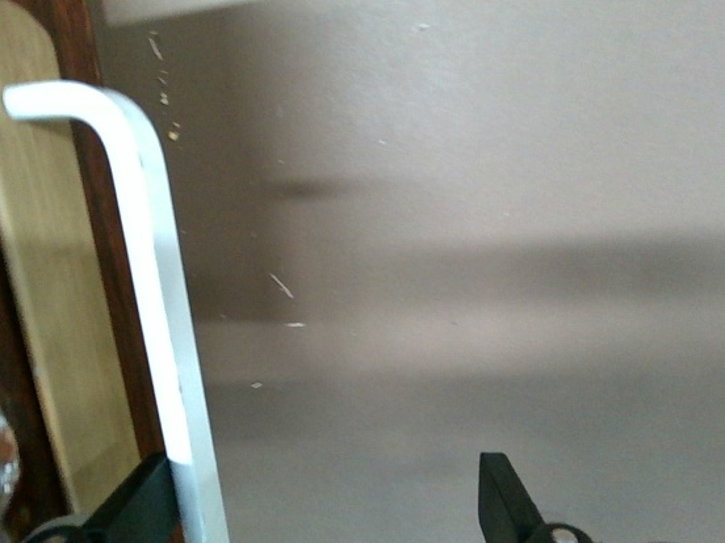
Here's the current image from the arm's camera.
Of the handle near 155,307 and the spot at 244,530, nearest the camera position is the handle near 155,307.
